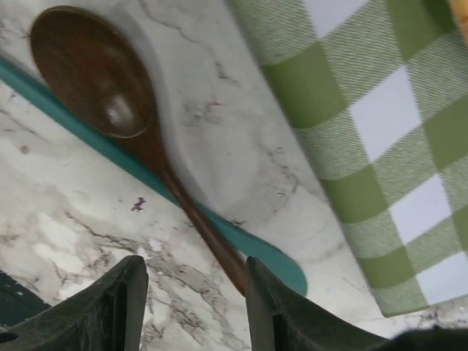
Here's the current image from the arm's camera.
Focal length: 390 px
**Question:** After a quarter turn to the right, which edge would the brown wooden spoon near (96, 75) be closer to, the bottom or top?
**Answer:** top

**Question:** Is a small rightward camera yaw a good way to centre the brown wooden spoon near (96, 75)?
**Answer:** no

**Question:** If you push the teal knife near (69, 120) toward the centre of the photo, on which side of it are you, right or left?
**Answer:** left

